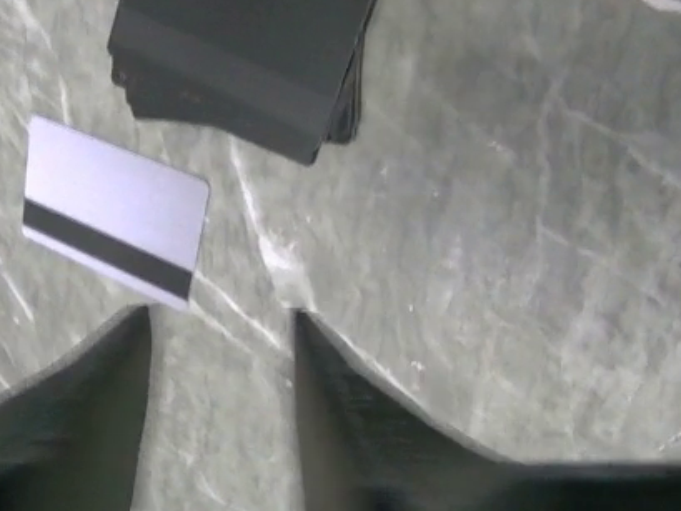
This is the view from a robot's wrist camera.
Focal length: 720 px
1. How far back from the lens is point (x=368, y=2), in cm?
Approx. 20.9 cm
2. How far from the camera would you say point (x=217, y=307) is, in cm?
Approx. 26.7 cm
3. Measure the straight-line distance from point (x=217, y=307) to point (x=64, y=446). Give it in cm.
Approx. 19.2 cm
4. Roughly how much farther back than point (x=64, y=446) is point (x=515, y=167), in cm?
Approx. 13.7 cm
5. what depth is point (x=15, y=42) at
Give it in cm.
Approx. 26.7 cm
